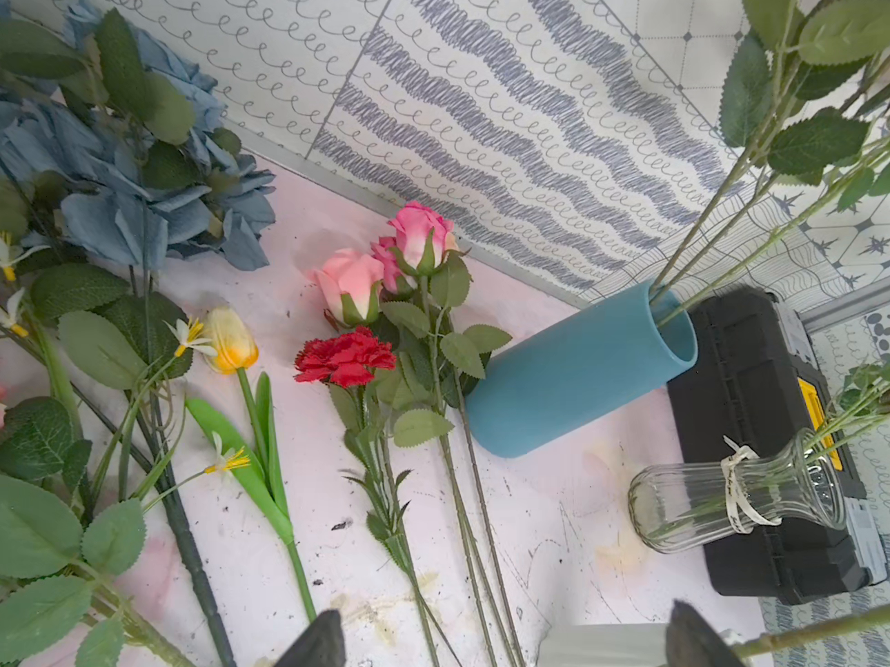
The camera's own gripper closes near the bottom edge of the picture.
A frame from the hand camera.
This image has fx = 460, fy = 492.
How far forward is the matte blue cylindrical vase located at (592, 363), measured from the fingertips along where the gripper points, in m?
about 0.264 metres
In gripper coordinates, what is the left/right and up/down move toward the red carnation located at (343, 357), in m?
0.117 metres to the left, 0.055 metres down
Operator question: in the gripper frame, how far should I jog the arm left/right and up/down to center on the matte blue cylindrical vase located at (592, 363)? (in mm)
67 millimetres to the right, 71 millimetres down
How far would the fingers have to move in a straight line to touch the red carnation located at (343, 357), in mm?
about 273 millimetres
